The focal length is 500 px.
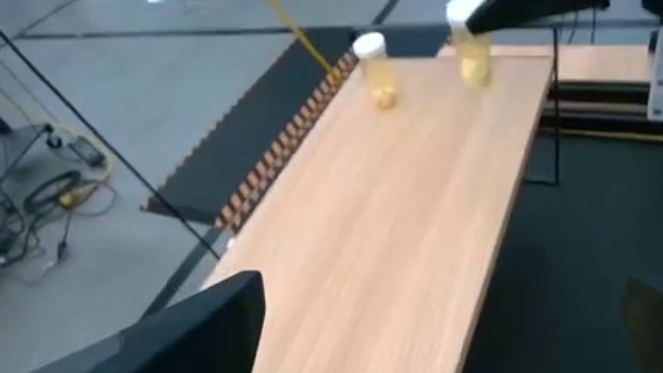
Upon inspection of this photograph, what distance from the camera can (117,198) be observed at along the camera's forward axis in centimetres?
243.5

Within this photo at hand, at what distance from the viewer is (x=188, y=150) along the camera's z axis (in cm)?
252.1

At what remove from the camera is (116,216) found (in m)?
2.32

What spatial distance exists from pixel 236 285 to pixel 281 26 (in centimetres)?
330.5

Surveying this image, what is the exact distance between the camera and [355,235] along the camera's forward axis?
353mm

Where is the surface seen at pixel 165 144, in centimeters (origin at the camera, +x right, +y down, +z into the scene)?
(-82.2, -20.9, 264.3)

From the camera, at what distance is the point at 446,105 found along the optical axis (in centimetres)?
42.8

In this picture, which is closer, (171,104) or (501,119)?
(501,119)

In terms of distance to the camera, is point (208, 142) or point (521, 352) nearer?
point (521, 352)

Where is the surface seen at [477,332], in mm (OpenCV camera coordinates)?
(130, 130, 427)

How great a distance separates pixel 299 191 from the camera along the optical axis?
408 millimetres

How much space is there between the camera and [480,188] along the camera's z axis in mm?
346

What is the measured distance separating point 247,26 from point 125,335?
3.52 meters

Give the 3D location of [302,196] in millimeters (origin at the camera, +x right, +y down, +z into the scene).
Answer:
(-21, 8, 401)

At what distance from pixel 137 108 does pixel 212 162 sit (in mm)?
930

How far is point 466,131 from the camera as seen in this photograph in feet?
1.30

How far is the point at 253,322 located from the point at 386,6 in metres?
3.09

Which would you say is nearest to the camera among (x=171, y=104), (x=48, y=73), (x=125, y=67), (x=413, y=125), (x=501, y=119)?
(x=501, y=119)

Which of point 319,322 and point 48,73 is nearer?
point 319,322

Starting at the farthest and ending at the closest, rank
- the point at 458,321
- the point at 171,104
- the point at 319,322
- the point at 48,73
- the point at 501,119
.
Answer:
the point at 48,73, the point at 171,104, the point at 501,119, the point at 319,322, the point at 458,321

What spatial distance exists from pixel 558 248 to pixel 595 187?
0.09m

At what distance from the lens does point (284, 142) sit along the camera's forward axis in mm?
2267

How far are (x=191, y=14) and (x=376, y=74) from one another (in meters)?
3.76
